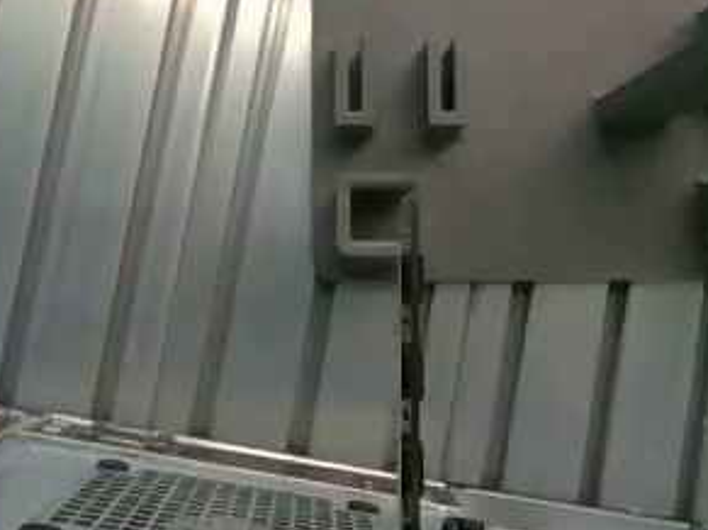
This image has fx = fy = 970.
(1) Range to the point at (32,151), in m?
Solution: roughly 0.388 m
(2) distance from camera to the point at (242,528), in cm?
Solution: roughly 27.5 cm
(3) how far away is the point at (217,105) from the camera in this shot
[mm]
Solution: roughly 391 mm
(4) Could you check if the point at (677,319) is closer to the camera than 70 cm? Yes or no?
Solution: yes
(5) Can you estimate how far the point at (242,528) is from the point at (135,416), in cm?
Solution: roughly 12.7 cm
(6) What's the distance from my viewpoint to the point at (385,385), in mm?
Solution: roughly 393 mm
